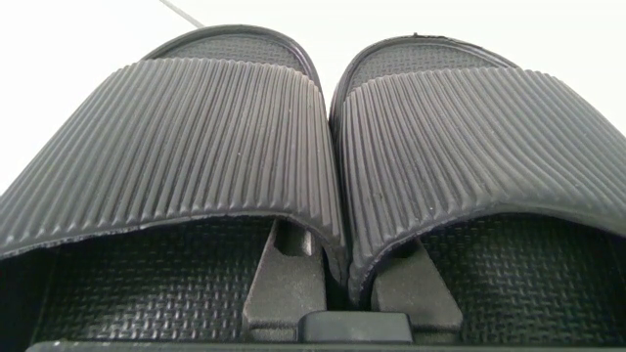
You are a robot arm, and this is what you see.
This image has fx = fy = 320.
**Question:** I'm checking: the spot at pixel <527, 44> further than 200 mm from the camera? Answer yes or no.
**Answer:** yes

**Question:** I'd like to know the distance between the spot at pixel <566, 52> and the spot at pixel <318, 28>. I need it in millimeters.
**Answer:** 216

**Question:** How far back from the lens is the spot at pixel <580, 41>, in millimeters?
**Answer:** 274

**Question:** Find the depth of the spot at pixel <318, 28>. I need it in millimeters.
**Answer:** 298

**Question:** Can you tell how far the spot at pixel <566, 52> is from the camera, in millimeters?
**Answer:** 271

